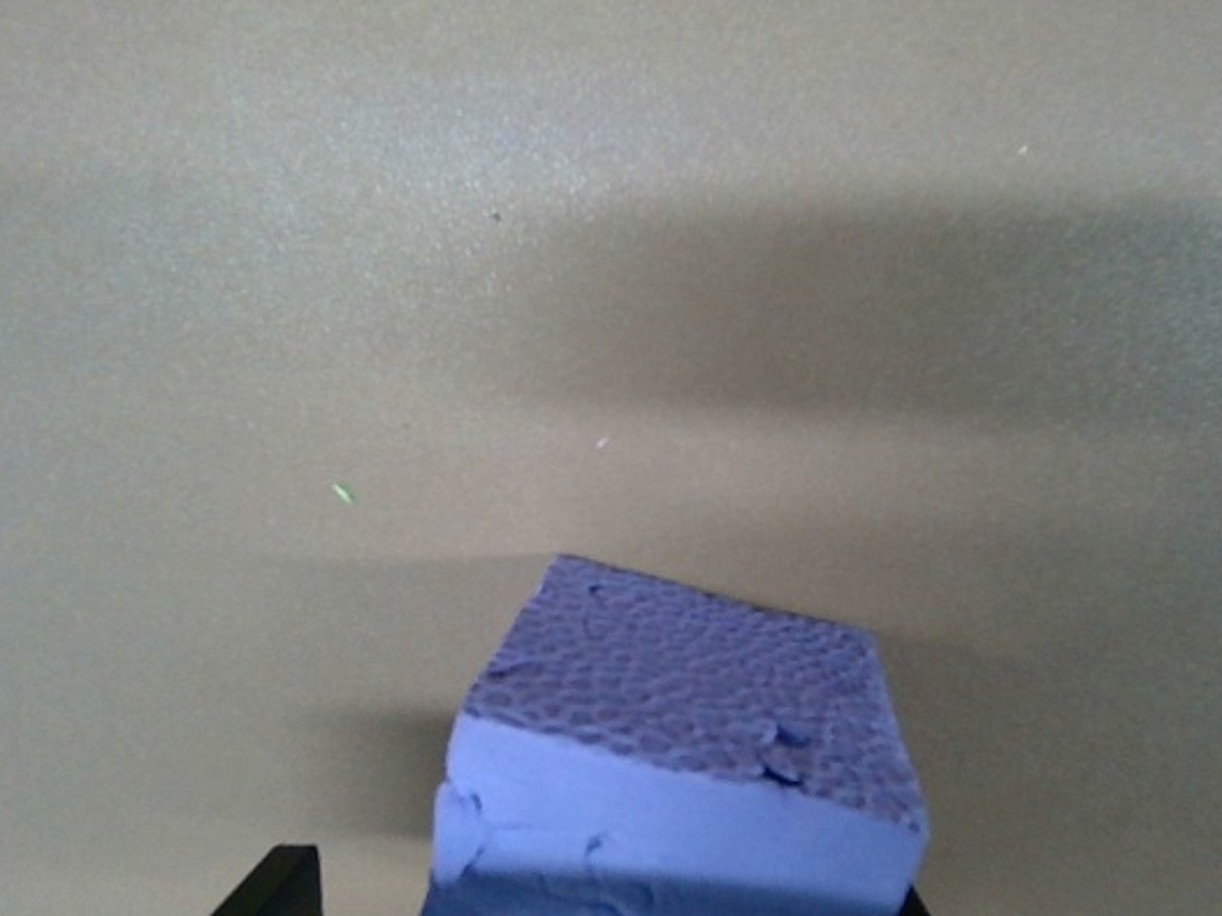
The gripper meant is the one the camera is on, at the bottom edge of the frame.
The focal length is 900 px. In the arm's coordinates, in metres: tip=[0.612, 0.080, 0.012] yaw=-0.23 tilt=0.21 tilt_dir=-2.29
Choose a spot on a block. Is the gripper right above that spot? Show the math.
Block: at (685, 826)
Where the gripper would land: (586, 899)
Error right in the image ≈ 0.020 m
Error up in the image ≈ 0.043 m
Image right, in the arm's axes = (cos(yaw), sin(yaw)) = (cos(-0.23), sin(-0.23)) = (0.974, -0.228)
Image up, in the arm's axes = (-sin(yaw), cos(yaw)) = (0.228, 0.974)
Move = error right × image right + error up × image up = 0.020 × (0.974, -0.228) + 0.043 × (0.228, 0.974) = (0.029, 0.037) m
New position = tip + move = (0.612, 0.080) + (0.029, 0.037) = (0.641, 0.117) m
Distance to move = √(0.029² + 0.037²) = 0.047 m
Lined up (within 0.02 m)? 0.047 ≥ 0.02, so no
